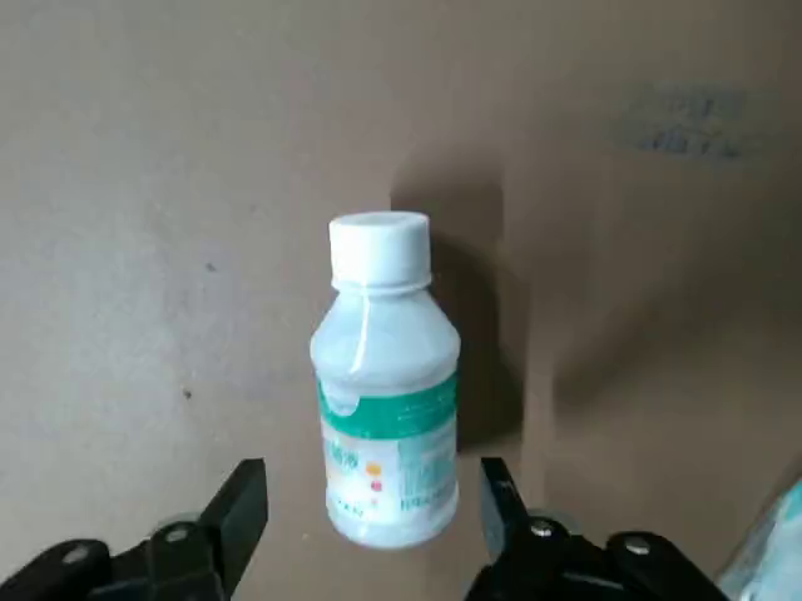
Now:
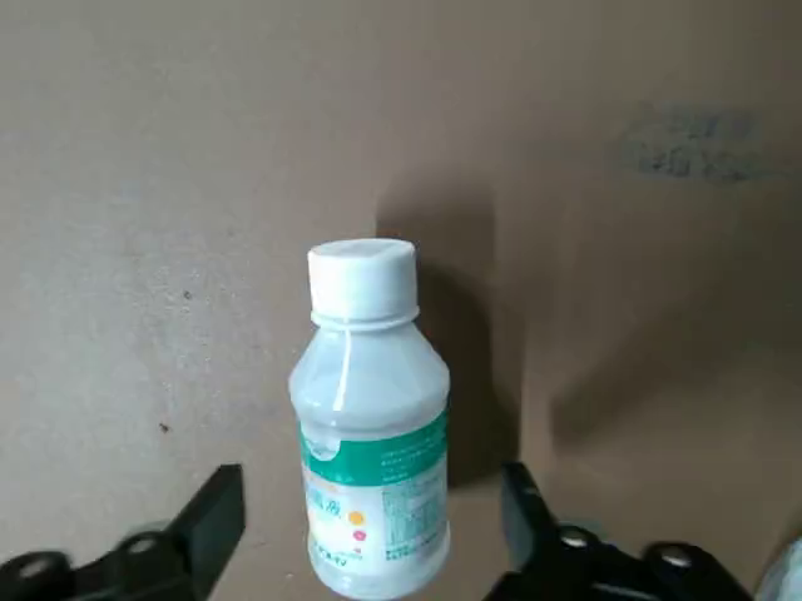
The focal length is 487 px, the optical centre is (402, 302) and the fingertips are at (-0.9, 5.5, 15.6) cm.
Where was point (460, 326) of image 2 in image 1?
[469, 295]
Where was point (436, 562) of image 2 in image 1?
[447, 514]
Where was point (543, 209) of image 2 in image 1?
[548, 185]
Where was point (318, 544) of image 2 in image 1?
[337, 496]
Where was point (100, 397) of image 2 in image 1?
[127, 366]
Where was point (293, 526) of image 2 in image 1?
[313, 484]
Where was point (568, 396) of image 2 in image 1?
[570, 360]
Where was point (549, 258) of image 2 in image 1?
[553, 231]
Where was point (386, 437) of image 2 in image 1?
[402, 394]
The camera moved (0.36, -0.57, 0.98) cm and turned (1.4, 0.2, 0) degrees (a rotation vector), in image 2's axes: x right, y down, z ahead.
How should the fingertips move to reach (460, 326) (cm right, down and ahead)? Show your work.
Same point in image 1: (469, 295)
Lens distortion: small
With the camera's turn undone = (469, 295) rotated by (-1.4, -0.2, 0) degrees = (467, 307)
Shift in y = 307 − 326 = -19 px
Pixels from centre = 307 − 302 = 5 px
Depth = (focal length × move down − pixels from centre × move ahead) ÷ shift = (487 × (-0.57) − 5 × 0.98) ÷ (-19) = (-277.59 − 4.9) ÷ (-19) = -282.49 ÷ (-19) = 14.9 cm
Right of the camera = (x − centre x) × depth ÷ focal length = (460 − 402) × 14.9 ÷ 487 = 1.8 cm
Down from the camera = (y − centre y) × depth ÷ focal length = (326 − 302) × 14.9 ÷ 487 = 0.7 cm
Offset = (right, down, depth) − fingertips = (1.8, 0.7, 14.9) − (-0.9, 5.5, 15.6) = (2.7, -4.8, -0.7) cm
Is that point where the fingertips would close? no
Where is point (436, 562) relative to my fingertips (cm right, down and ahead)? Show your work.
Same point in image 1: (447, 514)
Lens distortion: small
With the camera's turn undone = (447, 514) rotated by (-1.4, -0.2, 0) degrees = (446, 528)
Shift in y = 528 − 562 = -34 px
Pixels from centre = 528 − 302 = 226 px
Depth = (focal length × move down − pixels from centre × move ahead) ÷ shift = (487 × (-0.57) − 226 × 0.98) ÷ (-34) = (-277.59 − 221.48) ÷ (-34) = -499.07 ÷ (-34) = 14.7 cm
Right of the camera = (x − centre x) × depth ÷ focal length = (436 − 402) × 14.7 ÷ 487 = 1.0 cm
Down from the camera = (y − centre y) × depth ÷ focal length = (562 − 302) × 14.7 ÷ 487 = 7.8 cm
Offset = (right, down, depth) − fingertips = (1.0, 7.8, 14.7) − (-0.9, 5.5, 15.6) = (1.9, 2.3, -0.9) cm
Is that point where the fingertips would close? no
